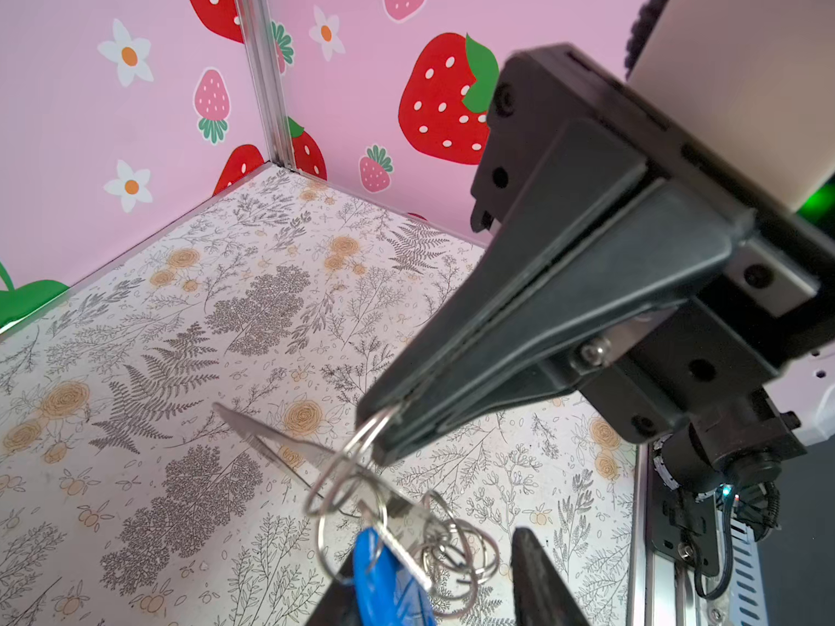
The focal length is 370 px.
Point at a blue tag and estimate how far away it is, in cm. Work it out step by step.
Position in the image: (397, 615)
Endpoints: (357, 600), (417, 585)
Apparent size = sqrt((417 - 357)^2 + (600 - 585)^2) = 62 px
Physical size: about 1.3 cm
Distance = focal length * physical size / apparent size = 370 * 1.3 / 62 = 7.8 cm
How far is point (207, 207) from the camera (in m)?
0.59
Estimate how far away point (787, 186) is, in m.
0.09
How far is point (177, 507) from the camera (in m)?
0.34
